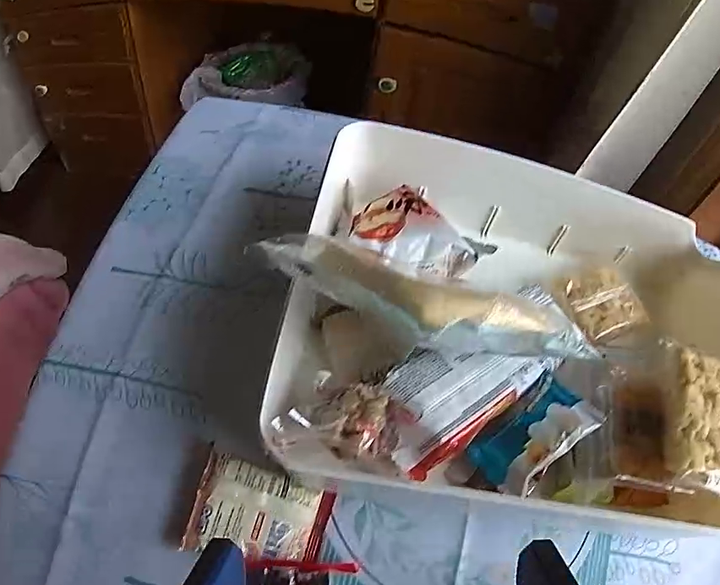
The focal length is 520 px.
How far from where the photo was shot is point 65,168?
4.355 feet

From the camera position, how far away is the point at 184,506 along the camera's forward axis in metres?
0.296

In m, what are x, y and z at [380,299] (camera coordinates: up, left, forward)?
(-0.003, -0.009, 0.237)

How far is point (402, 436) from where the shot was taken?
11.16 inches

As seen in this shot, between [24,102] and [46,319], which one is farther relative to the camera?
[24,102]

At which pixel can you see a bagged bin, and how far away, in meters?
[248,78], 1.220 meters

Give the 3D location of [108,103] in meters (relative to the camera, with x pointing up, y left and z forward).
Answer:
(0.483, 0.586, 1.089)

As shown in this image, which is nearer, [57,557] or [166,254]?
[57,557]

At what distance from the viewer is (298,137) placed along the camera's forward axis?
478 mm

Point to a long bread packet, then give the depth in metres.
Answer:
[429, 302], 0.222 metres

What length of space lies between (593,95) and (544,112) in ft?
0.658

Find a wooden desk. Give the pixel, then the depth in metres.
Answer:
(294, 6), 0.830 metres

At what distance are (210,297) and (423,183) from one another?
182mm

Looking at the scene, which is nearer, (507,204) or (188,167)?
(507,204)

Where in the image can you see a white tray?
(294,352)

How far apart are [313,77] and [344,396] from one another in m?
1.226

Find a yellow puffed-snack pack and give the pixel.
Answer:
[708,412]

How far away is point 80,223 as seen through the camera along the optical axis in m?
1.233

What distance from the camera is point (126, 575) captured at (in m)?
0.268

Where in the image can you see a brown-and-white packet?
(252, 509)

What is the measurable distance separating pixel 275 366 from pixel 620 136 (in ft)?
2.003

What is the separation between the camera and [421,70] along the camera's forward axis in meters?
0.894

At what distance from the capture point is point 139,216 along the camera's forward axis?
1.359ft
